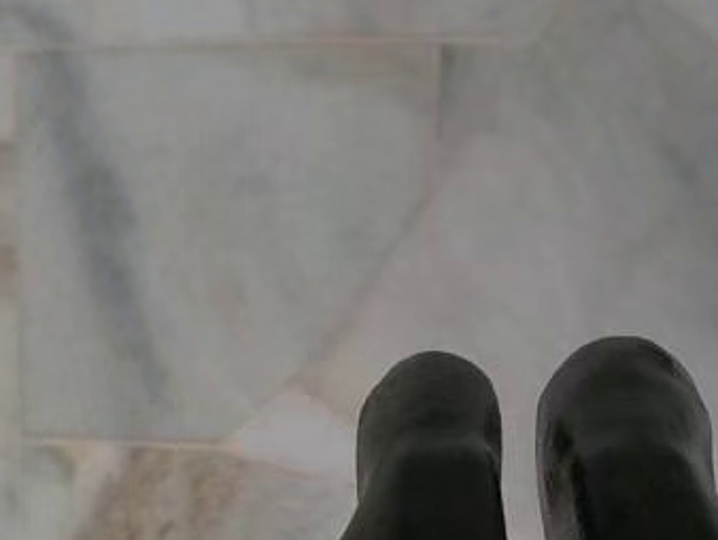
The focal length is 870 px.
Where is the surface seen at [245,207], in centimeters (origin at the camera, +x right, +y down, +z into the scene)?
(-8.3, -4.5, 66.4)

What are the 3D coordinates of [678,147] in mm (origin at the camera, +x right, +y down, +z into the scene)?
(223, -86, 591)

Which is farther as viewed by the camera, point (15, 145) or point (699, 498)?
point (15, 145)

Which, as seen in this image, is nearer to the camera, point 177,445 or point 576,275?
point 576,275

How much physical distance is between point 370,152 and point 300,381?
0.178 metres

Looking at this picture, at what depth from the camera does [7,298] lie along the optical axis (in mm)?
703

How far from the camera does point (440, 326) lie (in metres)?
0.627

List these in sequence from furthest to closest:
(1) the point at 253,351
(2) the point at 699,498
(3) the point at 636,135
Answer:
(1) the point at 253,351 > (3) the point at 636,135 > (2) the point at 699,498

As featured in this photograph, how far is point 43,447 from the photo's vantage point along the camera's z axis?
693 millimetres

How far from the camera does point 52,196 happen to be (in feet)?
2.293

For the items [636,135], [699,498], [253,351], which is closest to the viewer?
[699,498]

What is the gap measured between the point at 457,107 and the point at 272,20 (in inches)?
6.02

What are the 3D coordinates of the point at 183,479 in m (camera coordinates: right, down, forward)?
(-0.135, 0.162, 0.668)

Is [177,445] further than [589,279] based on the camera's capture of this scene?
Yes

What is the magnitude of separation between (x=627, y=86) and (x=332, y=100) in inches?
8.37

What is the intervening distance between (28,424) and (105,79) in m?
0.273

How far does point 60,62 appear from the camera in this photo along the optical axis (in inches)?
27.67

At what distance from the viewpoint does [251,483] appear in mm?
657

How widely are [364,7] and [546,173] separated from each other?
180 mm

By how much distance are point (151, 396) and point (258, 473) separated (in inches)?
3.98

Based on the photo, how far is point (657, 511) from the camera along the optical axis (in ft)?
0.203

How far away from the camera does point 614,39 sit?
0.605m

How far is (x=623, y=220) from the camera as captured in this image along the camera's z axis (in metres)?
0.598
